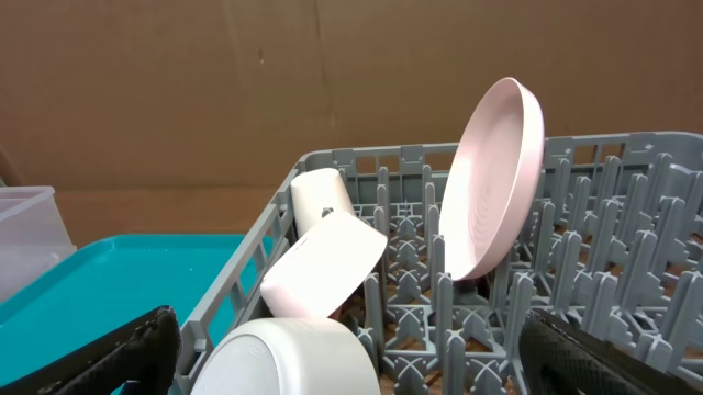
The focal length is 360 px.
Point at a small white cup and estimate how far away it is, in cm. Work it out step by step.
Location: (319, 190)
Edges: (293, 208), (345, 188)
Span in pixels = √((345 − 293)² + (208 − 188)²) = 56 px
True span ≈ 6.0 cm
Depth = focal length × true span / span in pixels = 360 × 6.0 / 56 = 38.6 cm
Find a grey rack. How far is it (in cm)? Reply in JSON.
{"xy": [628, 267], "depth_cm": 28.4}
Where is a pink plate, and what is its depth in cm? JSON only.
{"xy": [497, 165], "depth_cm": 34.2}
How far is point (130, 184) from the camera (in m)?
0.75
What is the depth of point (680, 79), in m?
0.49
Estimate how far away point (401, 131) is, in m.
0.59
